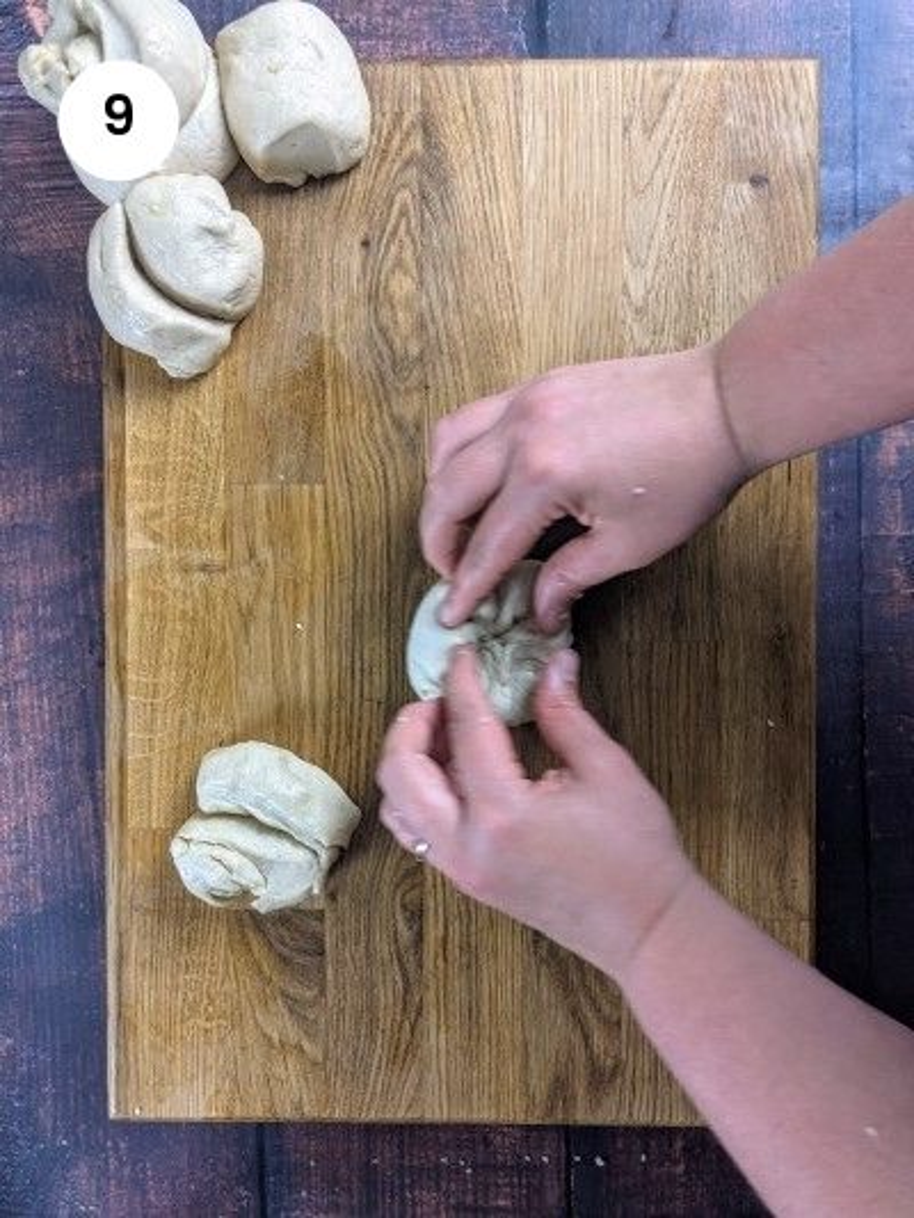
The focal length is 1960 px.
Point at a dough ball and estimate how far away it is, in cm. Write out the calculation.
Position in the image: (263, 830)
Edge pixels: (181, 878), (337, 784)
Apparent span = √((337 − 181)² + (878 − 784)²) = 182 px
True span ≈ 7.7 cm
Distance from the camera = focal length × true span / apparent span = 1960 × 7.7 / 182 = 82.9 cm
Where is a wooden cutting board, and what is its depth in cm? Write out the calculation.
Position in the image: (343, 574)
Edge pixels: (316, 1114), (581, 62)
Apparent span = √((581 − 316)² + (1114 − 62)²) = 1085 px
True span ≈ 47.3 cm
Distance from the camera = focal length × true span / apparent span = 1960 × 47.3 / 1085 = 85.4 cm
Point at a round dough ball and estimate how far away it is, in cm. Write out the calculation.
Position in the image: (147, 307)
Edge pixels: (90, 238), (204, 371)
Apparent span = √((204 − 90)² + (371 − 238)²) = 175 px
True span ≈ 7.3 cm
Distance from the camera = focal length × true span / apparent span = 1960 × 7.3 / 175 = 81.8 cm
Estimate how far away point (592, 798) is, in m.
0.784
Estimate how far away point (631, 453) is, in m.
0.784
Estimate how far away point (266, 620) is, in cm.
86.0
